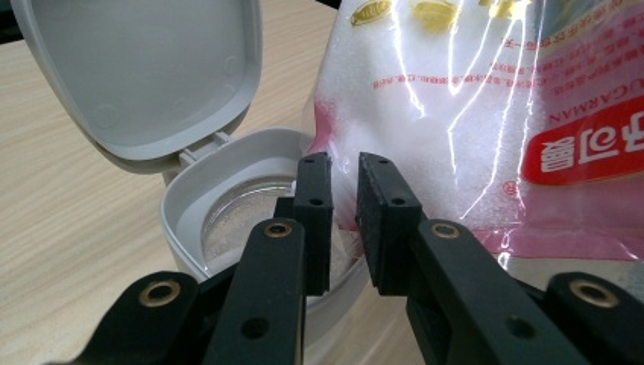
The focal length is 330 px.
Given 10 inches, is the lid at (145, 76) nearer the camera than that? Yes or no?
Yes
For this image, determine the depth of pixel (368, 291). Answer in inches. No need to be exact.
8 inches
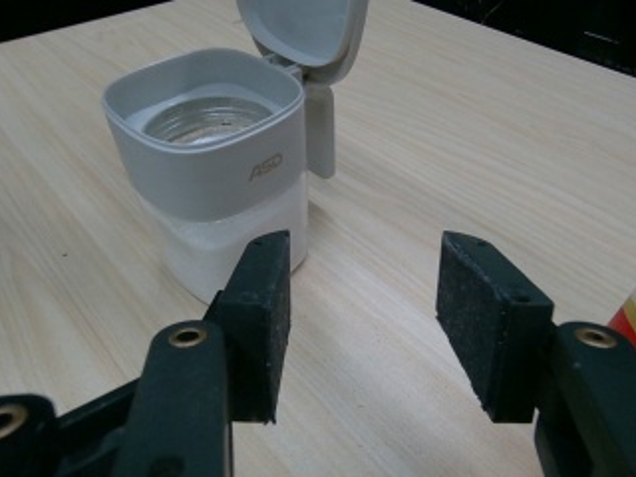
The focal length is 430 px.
Given 4 inches, is pixel (396, 348) nearer the camera than that? Yes or no?
No
For this image, determine the depth of the jar at (211, 159). Answer in inches. No need to be exact.
6 inches
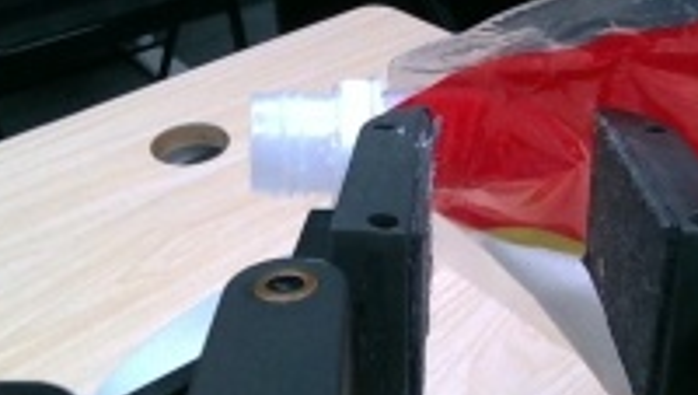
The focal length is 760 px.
Given 2.4 inches, is pixel (636, 309) nearer the camera than that? Yes or no?
No
For this image, determine the depth of pixel (148, 197). Answer in inches. No need to be exact.
18 inches
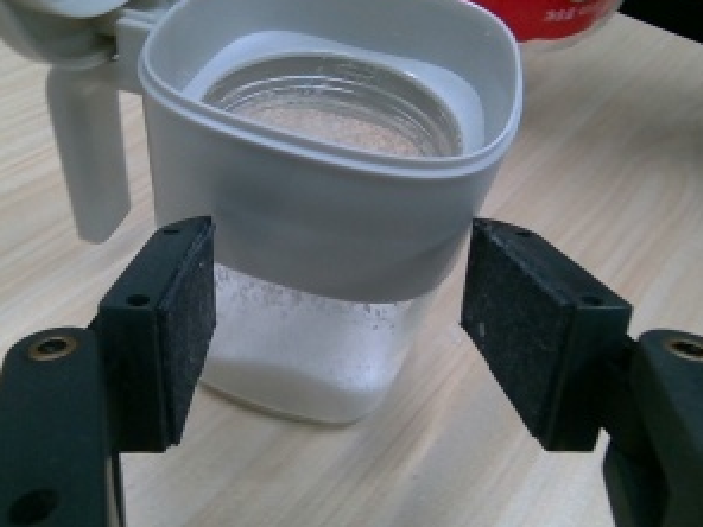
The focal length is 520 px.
Given 5 inches, is the lid-up jar at (328, 212) nearer the camera than that? Yes or no?
Yes
For this image, determine the depth of pixel (267, 98). Answer in inches. No need to be exact.
6 inches
